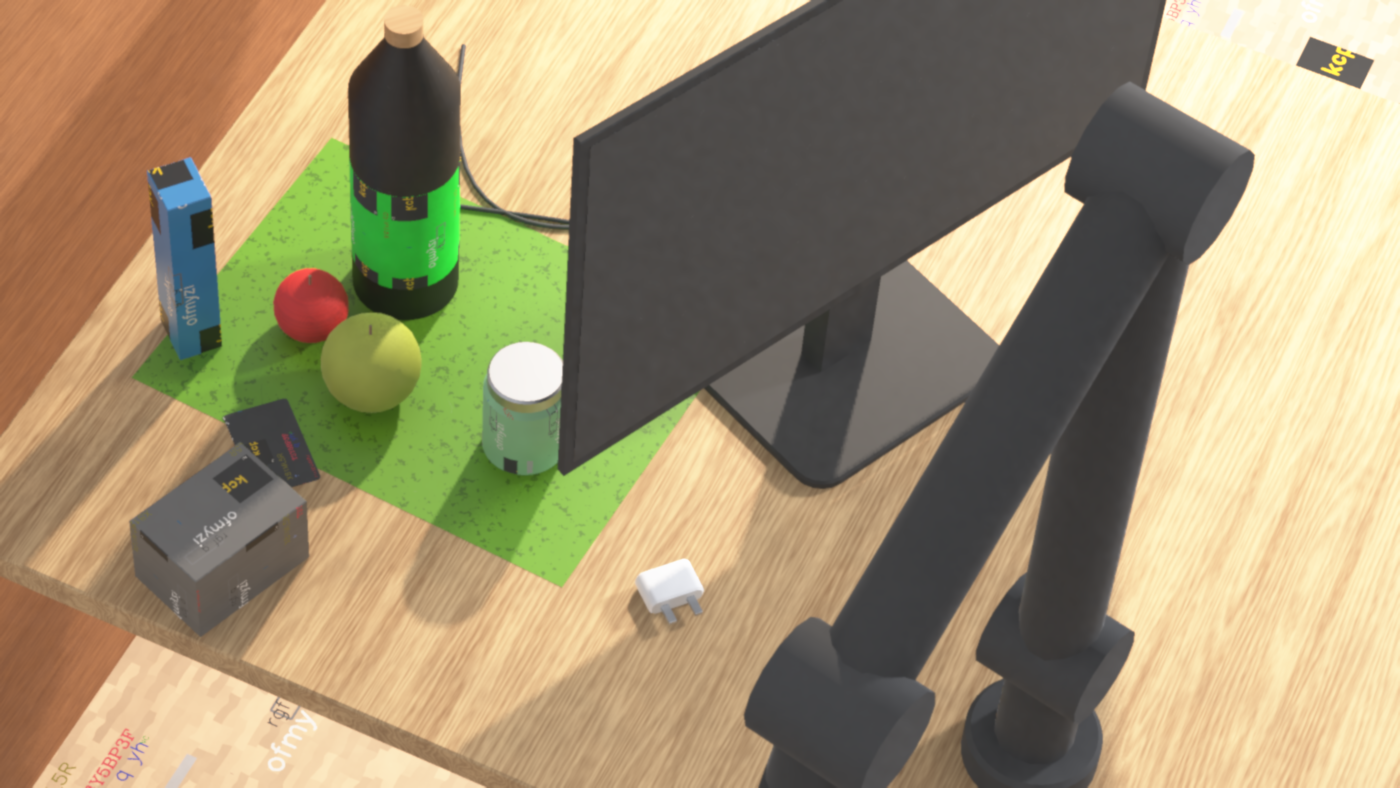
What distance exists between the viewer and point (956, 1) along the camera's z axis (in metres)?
2.698

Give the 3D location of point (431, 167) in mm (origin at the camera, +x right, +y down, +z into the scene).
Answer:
(-210, -177, 2858)

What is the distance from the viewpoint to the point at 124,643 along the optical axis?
3.863 m

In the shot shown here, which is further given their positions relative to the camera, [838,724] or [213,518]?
[213,518]

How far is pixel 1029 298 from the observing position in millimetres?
2214

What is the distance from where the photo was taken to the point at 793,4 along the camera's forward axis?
3.244m

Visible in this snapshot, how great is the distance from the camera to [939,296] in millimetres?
3035

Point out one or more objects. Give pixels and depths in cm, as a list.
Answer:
- monitor [819,217]: 277.7 cm
- box [220,539]: 276.4 cm

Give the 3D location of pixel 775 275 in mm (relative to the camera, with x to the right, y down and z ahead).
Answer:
(58, -90, 2791)

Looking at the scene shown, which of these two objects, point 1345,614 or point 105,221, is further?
point 105,221

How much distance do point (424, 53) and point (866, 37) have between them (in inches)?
14.43

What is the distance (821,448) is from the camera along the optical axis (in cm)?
293.1

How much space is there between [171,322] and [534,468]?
31.9cm

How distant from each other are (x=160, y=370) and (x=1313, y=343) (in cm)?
95.1

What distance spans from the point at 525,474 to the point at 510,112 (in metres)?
0.392

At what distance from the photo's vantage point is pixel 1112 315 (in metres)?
2.198

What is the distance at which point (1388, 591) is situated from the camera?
2.891 meters

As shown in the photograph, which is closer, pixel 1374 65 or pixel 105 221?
pixel 105 221
